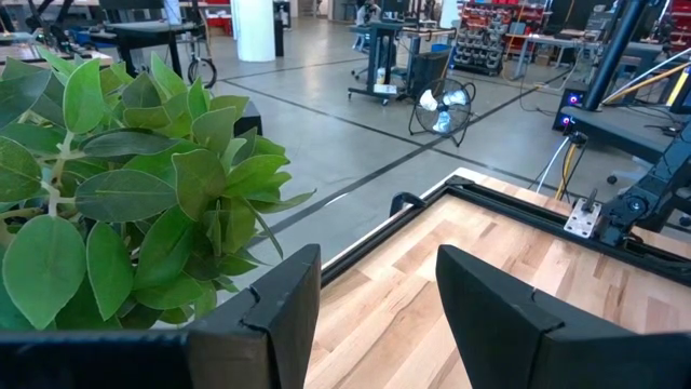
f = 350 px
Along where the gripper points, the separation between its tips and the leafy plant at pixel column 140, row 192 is 3.7 centimeters.
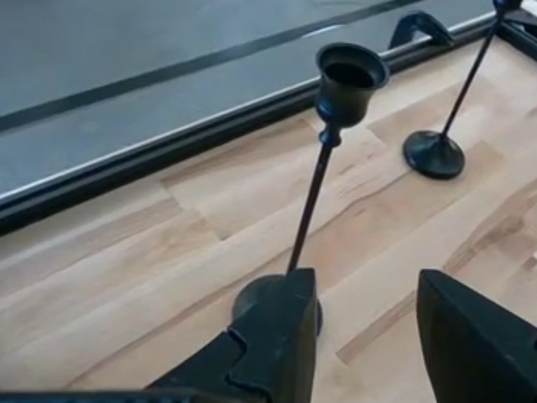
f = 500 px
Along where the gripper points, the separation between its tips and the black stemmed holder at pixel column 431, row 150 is 42.4 centimeters.
